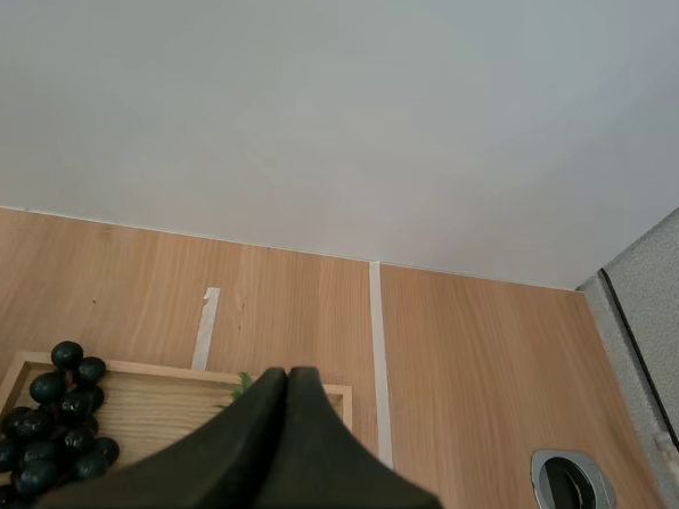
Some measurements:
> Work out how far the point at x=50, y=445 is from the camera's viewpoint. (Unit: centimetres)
approximately 27.6 cm
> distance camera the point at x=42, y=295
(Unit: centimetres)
approximately 38.3 cm
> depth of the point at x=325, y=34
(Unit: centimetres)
approximately 29.1 cm
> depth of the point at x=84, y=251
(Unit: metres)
approximately 0.417 m
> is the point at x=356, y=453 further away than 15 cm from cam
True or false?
false
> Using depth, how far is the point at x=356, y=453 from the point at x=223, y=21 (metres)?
approximately 0.291 m
